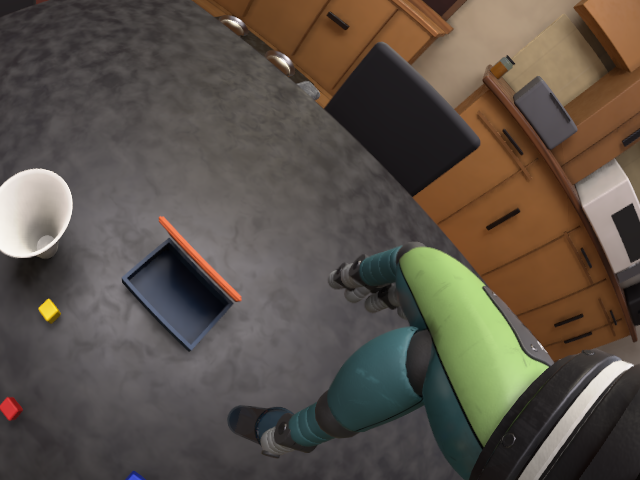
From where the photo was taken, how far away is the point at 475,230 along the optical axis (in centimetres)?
192.8

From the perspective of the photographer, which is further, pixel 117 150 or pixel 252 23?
pixel 252 23

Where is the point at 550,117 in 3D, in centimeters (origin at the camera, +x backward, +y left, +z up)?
(-125.3, -119.6, 63.6)

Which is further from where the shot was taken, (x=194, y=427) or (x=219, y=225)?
(x=219, y=225)

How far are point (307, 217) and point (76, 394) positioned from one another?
1.554ft

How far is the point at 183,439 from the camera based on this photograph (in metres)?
0.319

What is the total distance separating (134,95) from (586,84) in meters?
2.396

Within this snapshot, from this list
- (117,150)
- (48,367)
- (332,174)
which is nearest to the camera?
(48,367)

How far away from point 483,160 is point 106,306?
1867 mm

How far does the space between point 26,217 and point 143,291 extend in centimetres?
19.4

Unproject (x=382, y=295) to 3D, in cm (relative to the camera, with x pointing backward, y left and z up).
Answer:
(-21.3, -4.3, -3.8)

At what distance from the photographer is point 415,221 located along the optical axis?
761 mm

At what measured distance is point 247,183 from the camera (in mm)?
546

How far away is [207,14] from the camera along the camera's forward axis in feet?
2.380

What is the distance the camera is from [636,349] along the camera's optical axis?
1962mm

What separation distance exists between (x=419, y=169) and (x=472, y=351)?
3.039 ft

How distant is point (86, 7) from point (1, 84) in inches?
14.00

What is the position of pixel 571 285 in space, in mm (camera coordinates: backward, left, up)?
(-1716, -1763, -319)

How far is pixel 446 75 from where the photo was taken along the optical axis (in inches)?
79.76

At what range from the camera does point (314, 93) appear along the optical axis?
1222 millimetres

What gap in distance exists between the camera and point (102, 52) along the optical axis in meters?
0.487

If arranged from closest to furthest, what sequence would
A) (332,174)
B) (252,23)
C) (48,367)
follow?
(48,367) < (332,174) < (252,23)
